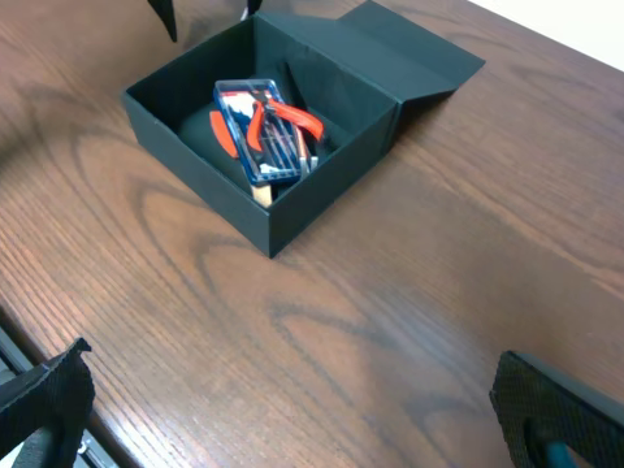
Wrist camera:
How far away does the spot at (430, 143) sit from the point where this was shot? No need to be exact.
0.49 m
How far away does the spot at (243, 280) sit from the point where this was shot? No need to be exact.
0.38 m
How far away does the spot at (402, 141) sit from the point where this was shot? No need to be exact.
0.49 m
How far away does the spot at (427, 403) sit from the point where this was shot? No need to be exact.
0.35 m
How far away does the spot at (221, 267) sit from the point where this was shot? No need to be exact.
0.39 m
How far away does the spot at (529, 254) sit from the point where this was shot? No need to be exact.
0.43 m
